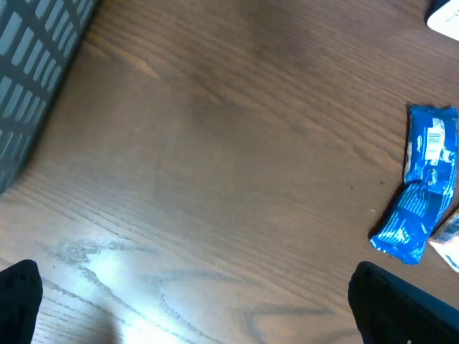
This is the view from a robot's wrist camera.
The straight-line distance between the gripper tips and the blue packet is 38.0 cm.
